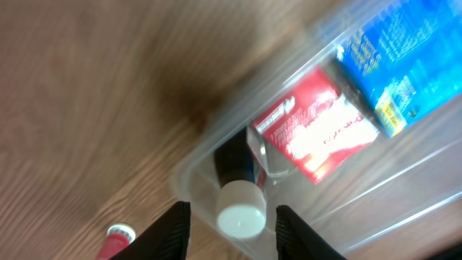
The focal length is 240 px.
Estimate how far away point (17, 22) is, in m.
0.194
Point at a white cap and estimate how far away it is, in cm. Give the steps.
Position in the image: (241, 203)
Edges: (241, 180), (241, 238)
Apparent size = 238 - 180 = 58 px
Actual size ≈ 3.3 cm
Depth = focal length × actual size / apparent size = 240 × 3.3 / 58 = 13.7 cm
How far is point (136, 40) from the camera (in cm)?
19.9
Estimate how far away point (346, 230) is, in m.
0.297
